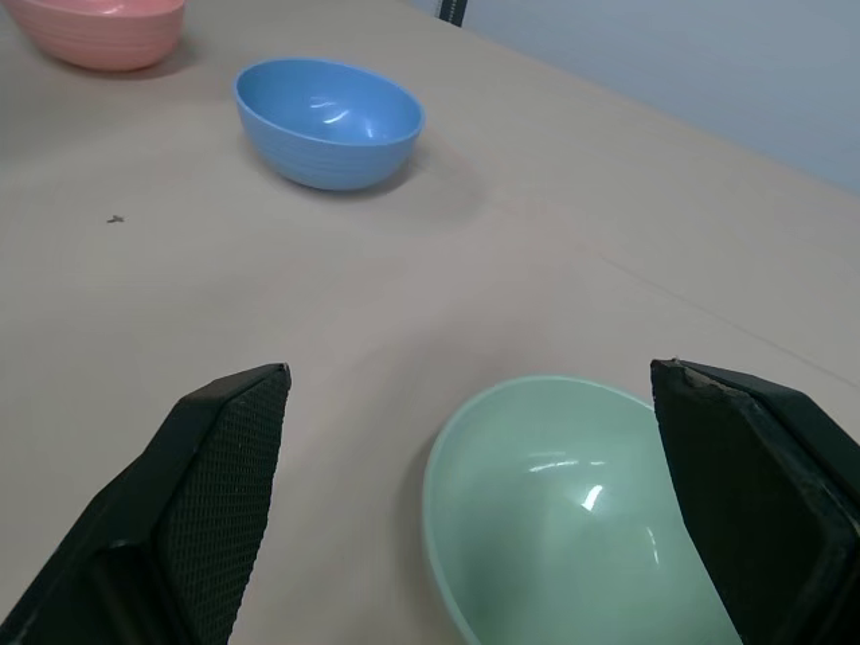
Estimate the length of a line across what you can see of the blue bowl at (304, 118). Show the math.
Physical span ≈ 12.2 cm
Opposite edges: (236, 99), (411, 149)
Span in pixels = √((411 − 236)² + (149 − 99)²) = 182 px
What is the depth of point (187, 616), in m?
0.06
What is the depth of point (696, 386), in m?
0.08
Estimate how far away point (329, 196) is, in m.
0.37
